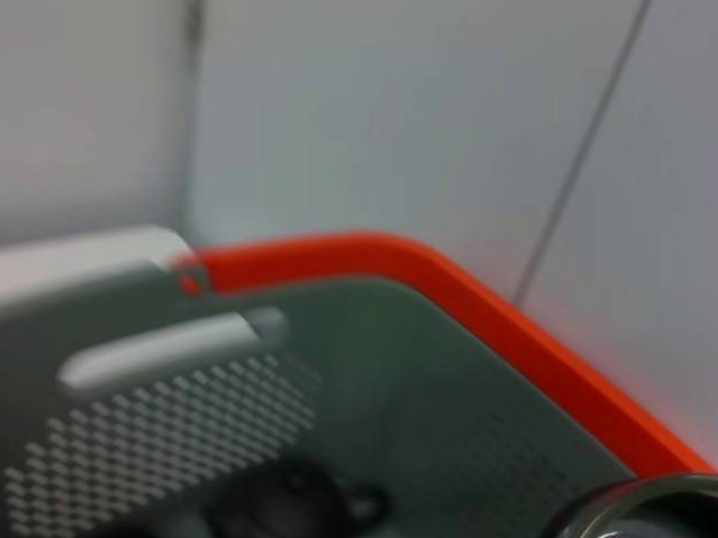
Input: Depth to point x=688, y=38, please. Answer in a sentence.
Output: I'd estimate 25.8 cm.
Input: Now determine: point x=381, y=471 or point x=249, y=16, which is farther from the camera? Answer in a sentence.
Output: That would be point x=249, y=16.
Input: Which of point x=266, y=412 or point x=15, y=426 is the shorter distance from the camera? Answer in a sentence.
Output: Point x=15, y=426 is closer to the camera.
